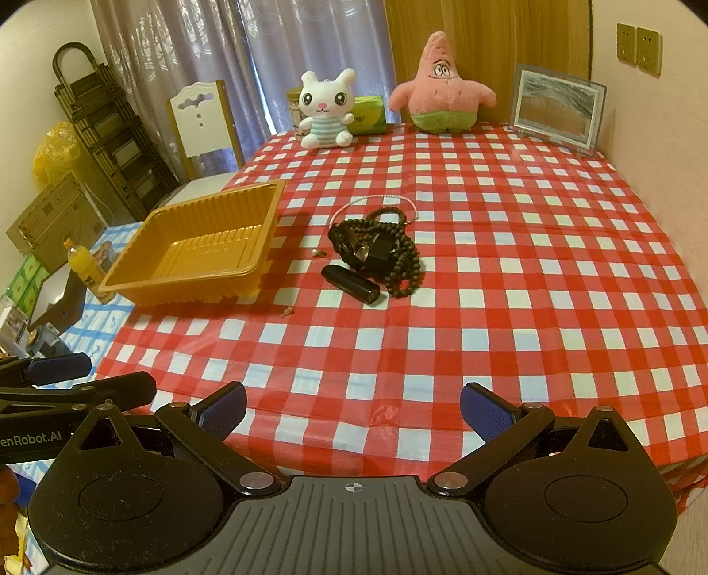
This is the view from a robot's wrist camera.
### how far is the surface at (345,302) from the red-and-white checked tablecloth at (531,287) in real life
I need it in millimeters.
220 mm.

### How far away does the surface at (521,108) sit from the point where this was shot (millimeters)?
589 mm.

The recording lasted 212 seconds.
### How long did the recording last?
212 seconds

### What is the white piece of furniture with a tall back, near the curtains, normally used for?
It is normally used for sitting on.

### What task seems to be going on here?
Possibly tidying items on a table

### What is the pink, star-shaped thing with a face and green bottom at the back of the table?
It is a plush toy of Patrick Star.

### How far off is the surface at (556,256) from whoever took this picture (millimeters)?
372 mm.

### What's the distance from my viewpoint to the surface at (345,302) (millimeters)?
384 mm.

